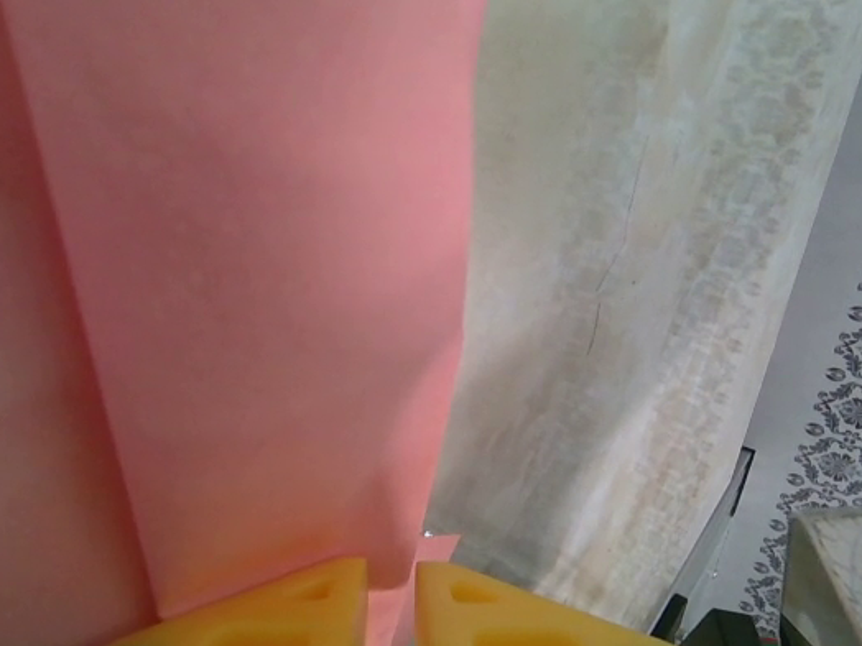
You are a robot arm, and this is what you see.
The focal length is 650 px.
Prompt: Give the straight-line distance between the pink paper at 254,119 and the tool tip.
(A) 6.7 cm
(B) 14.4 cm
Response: A

